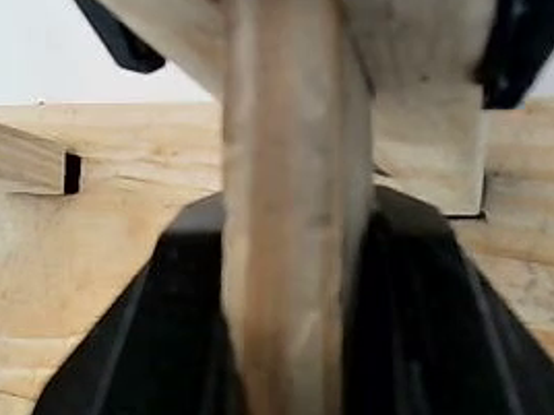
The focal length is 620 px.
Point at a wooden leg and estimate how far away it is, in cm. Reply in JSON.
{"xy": [298, 170], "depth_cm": 6.0}
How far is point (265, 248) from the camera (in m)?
0.060
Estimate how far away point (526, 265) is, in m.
0.159
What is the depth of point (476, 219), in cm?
16.2
